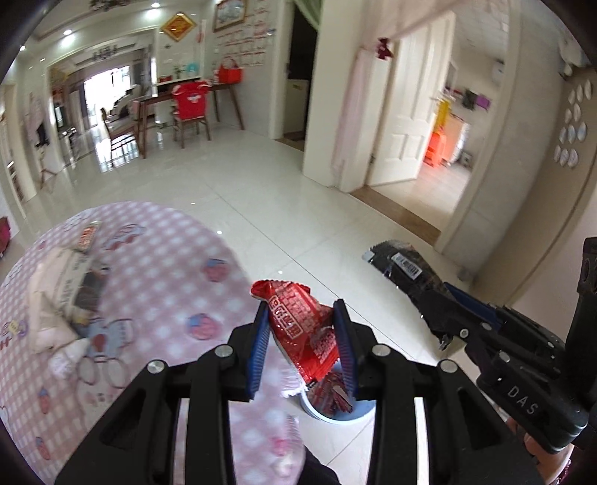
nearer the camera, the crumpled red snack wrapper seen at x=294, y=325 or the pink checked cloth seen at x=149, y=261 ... crumpled red snack wrapper
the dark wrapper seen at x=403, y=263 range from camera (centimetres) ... 13.4
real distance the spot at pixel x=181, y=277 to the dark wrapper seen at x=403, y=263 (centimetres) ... 19.7
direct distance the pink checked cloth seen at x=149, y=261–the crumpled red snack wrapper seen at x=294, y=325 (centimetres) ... 20.1
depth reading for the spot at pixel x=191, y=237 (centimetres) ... 24.5
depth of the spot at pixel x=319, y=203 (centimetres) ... 158.0
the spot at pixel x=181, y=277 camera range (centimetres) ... 20.6
